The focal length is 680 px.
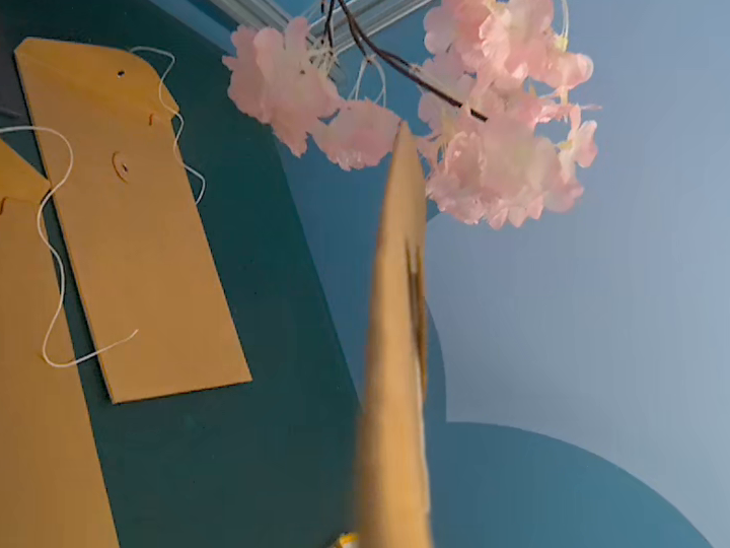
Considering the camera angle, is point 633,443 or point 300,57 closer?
point 300,57

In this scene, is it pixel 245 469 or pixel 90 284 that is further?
pixel 245 469

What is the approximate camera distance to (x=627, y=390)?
2.449ft

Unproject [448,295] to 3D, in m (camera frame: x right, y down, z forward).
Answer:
(0.100, 0.027, 0.816)

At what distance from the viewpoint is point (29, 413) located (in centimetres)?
36.1

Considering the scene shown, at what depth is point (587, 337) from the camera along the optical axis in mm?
762

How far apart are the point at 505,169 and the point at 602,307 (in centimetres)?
49.0

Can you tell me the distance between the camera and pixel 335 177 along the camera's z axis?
0.818 meters

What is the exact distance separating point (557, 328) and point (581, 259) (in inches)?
3.06

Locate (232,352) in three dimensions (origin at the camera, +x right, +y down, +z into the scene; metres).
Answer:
(-0.109, 0.062, 0.562)

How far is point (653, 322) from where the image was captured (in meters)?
0.738

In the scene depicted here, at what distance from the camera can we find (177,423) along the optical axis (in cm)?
47.0

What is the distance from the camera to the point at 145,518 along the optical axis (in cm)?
41.3

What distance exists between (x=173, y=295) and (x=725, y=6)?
2.056 feet

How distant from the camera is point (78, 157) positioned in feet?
1.543

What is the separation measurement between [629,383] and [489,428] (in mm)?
165

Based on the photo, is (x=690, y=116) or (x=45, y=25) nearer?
(x=45, y=25)

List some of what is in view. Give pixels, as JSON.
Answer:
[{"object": "file bag", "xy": [395, 438]}]
